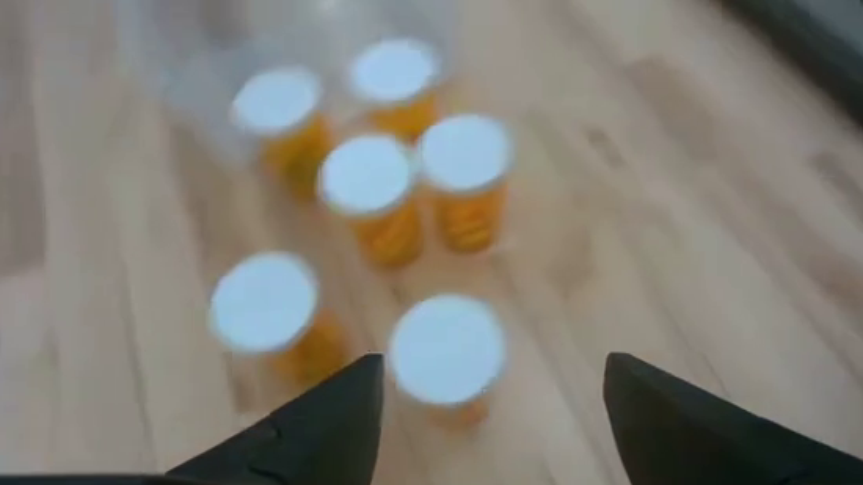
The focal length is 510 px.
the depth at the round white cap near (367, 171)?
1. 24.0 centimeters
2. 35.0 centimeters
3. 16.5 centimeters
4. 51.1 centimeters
1

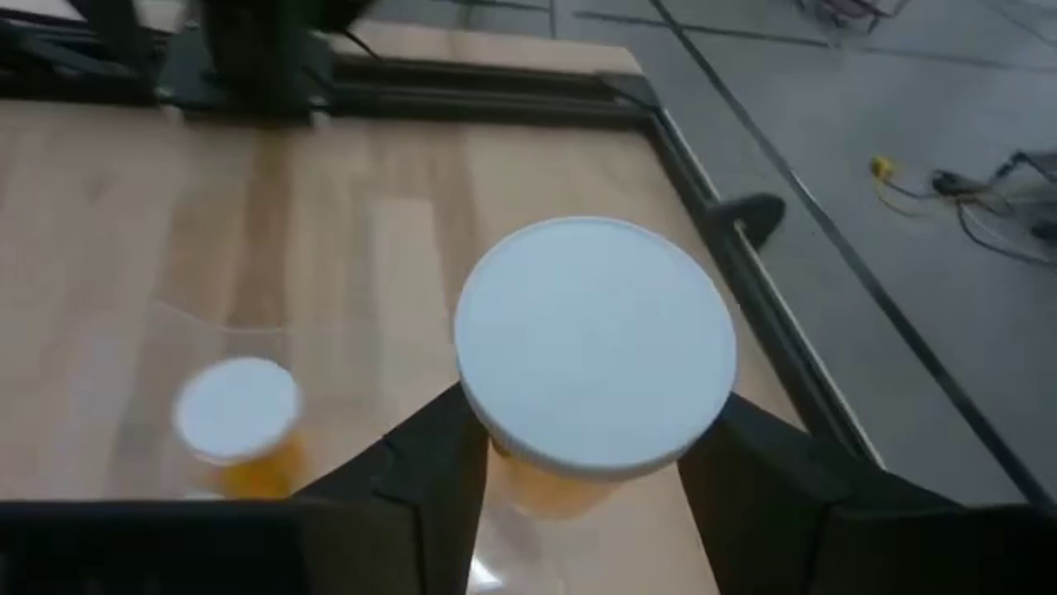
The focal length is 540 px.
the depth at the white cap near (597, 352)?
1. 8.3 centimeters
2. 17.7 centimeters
1

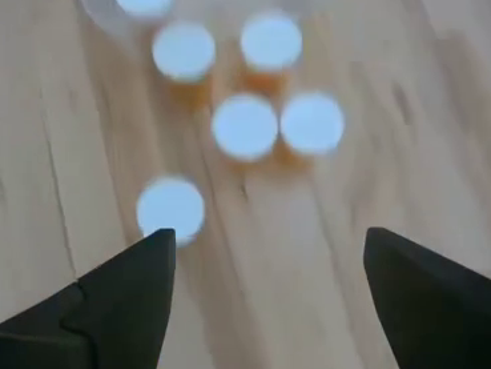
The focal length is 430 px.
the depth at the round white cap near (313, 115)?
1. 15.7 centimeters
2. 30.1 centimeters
2

